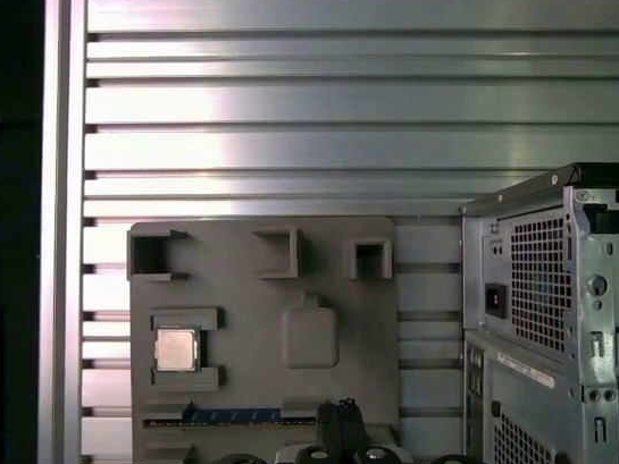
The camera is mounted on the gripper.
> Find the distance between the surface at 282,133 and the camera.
The surface at 282,133 sits about 38.4 centimetres away.
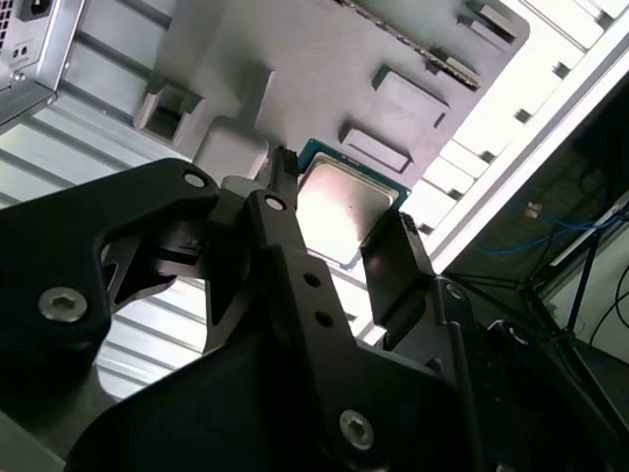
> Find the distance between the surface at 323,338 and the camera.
The surface at 323,338 sits about 7.6 centimetres away.
